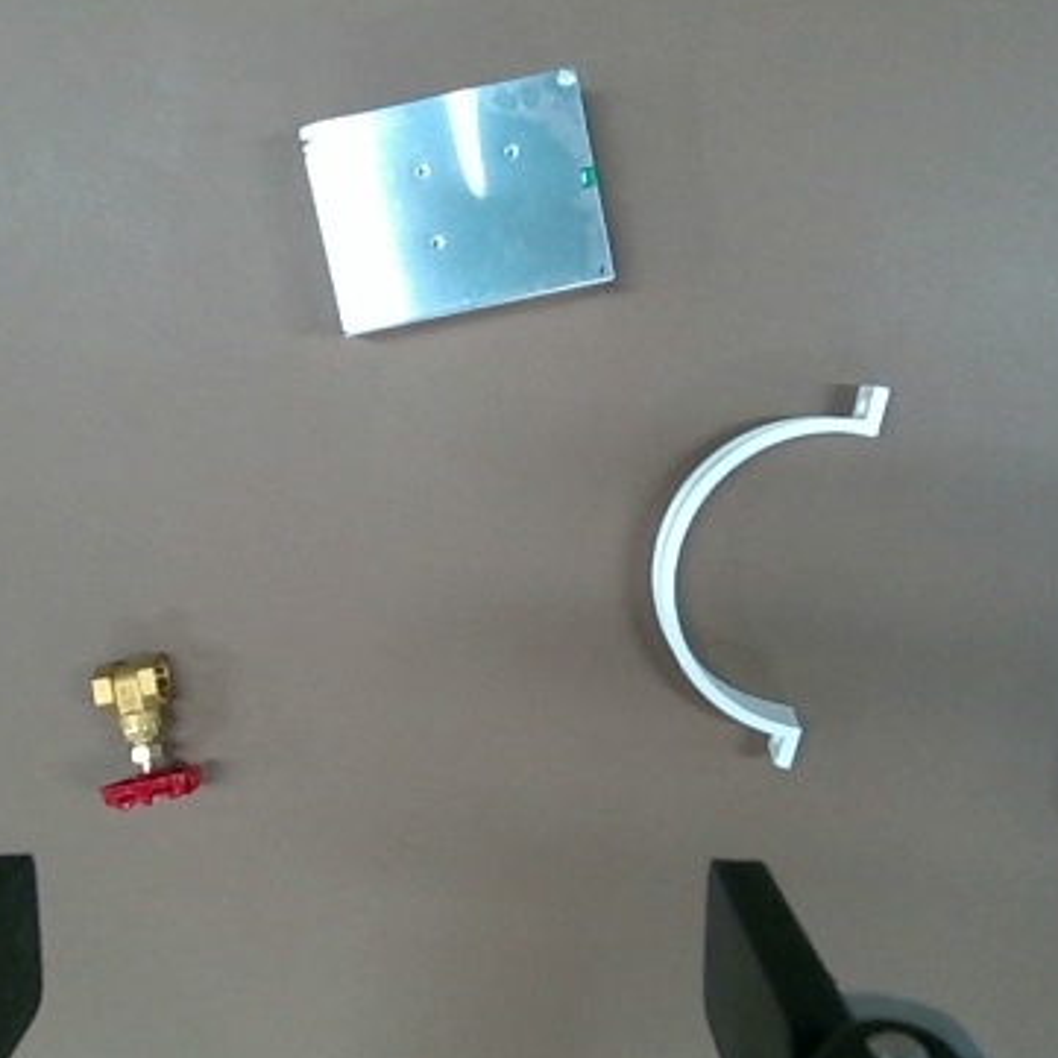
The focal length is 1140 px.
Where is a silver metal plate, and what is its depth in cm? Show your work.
Pixel: (455, 200)
Opposite edges: (322, 230), (595, 173)
Size in pixels = sqrt((595 - 322)^2 + (230 - 173)^2) = 279 px
Physical size: about 13.0 cm
Depth = focal length * physical size / size in pixels = 1140 * 13.0 / 279 = 53.1 cm
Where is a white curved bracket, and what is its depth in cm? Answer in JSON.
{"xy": [769, 716], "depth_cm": 58.0}
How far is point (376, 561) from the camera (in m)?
0.594
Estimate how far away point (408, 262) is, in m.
0.535
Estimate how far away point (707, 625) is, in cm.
59.6
